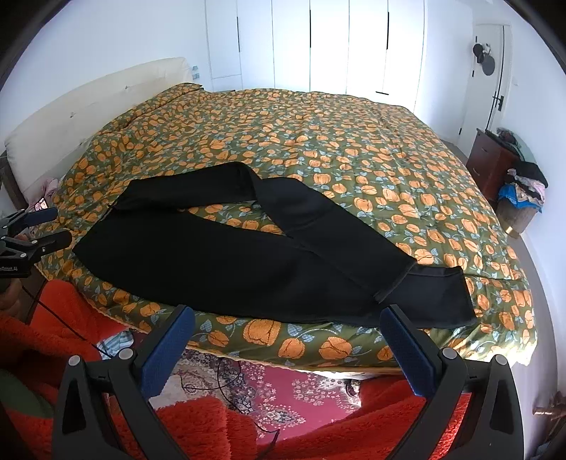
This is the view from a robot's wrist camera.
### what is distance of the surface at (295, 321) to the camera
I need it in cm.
The surface at (295, 321) sits about 27.9 centimetres away.

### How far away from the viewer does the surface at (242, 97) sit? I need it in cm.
About 135.8 centimetres.

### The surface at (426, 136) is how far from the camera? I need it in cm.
I'd say 86.3 centimetres.

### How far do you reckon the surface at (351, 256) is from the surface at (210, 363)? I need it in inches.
roughly 24.7 inches

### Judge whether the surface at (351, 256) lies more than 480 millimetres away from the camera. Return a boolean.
False

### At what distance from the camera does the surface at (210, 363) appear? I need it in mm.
The depth is 655 millimetres.

